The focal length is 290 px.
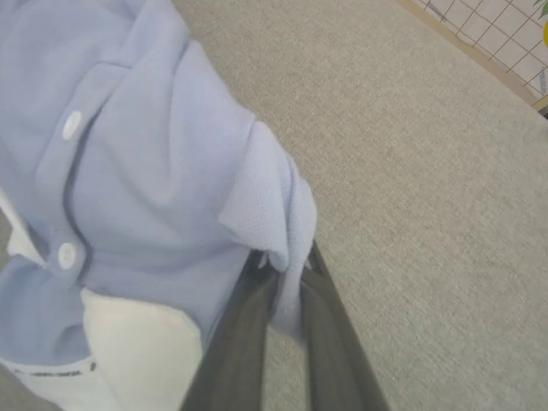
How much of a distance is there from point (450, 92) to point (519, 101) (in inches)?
2.71

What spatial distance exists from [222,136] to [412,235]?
153mm

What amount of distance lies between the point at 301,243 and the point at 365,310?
0.11 m

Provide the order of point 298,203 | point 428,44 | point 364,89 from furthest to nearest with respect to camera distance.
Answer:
point 428,44 → point 364,89 → point 298,203

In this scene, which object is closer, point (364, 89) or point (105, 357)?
point (105, 357)

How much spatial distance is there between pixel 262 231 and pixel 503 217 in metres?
0.21

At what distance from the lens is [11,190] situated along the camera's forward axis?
0.12m

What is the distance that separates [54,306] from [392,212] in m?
0.19

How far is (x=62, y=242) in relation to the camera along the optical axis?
11.9cm

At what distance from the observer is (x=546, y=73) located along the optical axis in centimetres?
58.5

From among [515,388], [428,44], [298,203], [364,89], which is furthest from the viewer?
[428,44]

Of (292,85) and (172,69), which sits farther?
(292,85)

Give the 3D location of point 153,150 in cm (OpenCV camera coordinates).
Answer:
(-4.0, -1.8, 9.6)

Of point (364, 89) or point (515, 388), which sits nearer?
point (515, 388)

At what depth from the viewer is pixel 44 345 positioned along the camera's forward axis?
121 millimetres

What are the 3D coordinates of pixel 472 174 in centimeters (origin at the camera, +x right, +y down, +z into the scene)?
(14.7, -2.3, 20.9)

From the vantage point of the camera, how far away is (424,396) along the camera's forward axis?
16.1 cm

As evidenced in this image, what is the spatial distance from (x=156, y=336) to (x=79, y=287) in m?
0.05

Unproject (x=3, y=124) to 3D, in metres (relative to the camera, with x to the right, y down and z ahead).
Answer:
(-0.113, -0.034, 0.115)

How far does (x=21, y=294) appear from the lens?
0.417 ft

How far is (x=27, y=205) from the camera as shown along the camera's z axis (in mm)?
123

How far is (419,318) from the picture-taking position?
17.4cm

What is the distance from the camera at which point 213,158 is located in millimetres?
88
